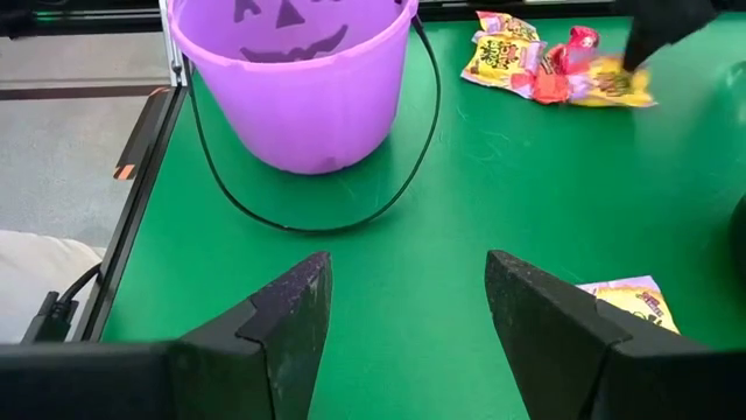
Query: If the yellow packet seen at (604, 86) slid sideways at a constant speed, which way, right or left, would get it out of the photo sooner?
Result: right
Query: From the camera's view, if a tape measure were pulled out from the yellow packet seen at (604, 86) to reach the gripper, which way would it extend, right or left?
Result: left
